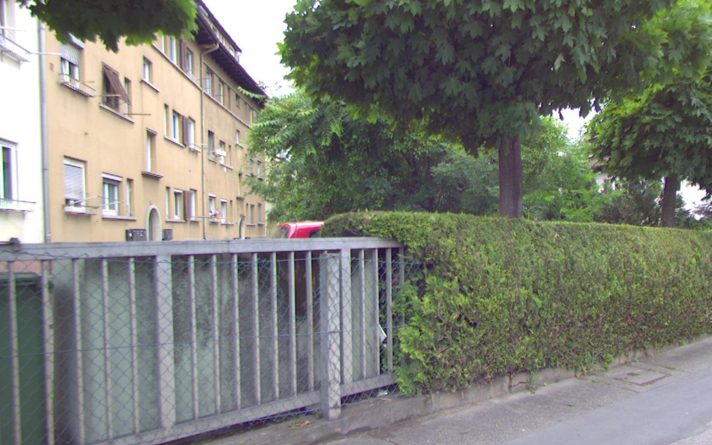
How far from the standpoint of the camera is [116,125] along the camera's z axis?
678 inches

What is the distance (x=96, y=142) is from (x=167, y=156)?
5944mm

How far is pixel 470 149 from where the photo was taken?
19.0ft

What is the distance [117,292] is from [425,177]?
11458 mm

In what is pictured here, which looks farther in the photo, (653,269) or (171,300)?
(653,269)

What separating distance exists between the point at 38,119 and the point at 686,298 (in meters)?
13.0

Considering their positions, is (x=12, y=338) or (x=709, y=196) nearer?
(x=12, y=338)

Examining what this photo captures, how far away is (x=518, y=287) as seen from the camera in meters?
5.01

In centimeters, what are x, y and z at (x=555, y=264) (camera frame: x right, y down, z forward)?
(192, 39, 543)

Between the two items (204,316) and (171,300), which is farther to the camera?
(204,316)

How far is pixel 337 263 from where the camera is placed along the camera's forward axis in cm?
388

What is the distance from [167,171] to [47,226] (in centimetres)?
898

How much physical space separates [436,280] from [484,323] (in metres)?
0.62

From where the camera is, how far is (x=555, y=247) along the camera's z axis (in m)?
5.46

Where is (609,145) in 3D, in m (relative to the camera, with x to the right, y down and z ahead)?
(4.06, -1.19, 9.05)

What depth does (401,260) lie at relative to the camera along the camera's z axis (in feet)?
14.4

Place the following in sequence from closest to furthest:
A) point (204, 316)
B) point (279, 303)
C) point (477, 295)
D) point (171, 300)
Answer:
point (171, 300) → point (204, 316) → point (279, 303) → point (477, 295)

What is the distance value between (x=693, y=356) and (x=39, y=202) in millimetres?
12807

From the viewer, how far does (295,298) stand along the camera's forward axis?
12.6ft

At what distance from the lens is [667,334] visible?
7373 mm

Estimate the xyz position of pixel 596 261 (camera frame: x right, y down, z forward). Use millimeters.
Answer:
(2546, 397, 5929)

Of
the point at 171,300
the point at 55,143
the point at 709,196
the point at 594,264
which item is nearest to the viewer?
the point at 171,300

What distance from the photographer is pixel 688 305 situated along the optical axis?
24.6 feet
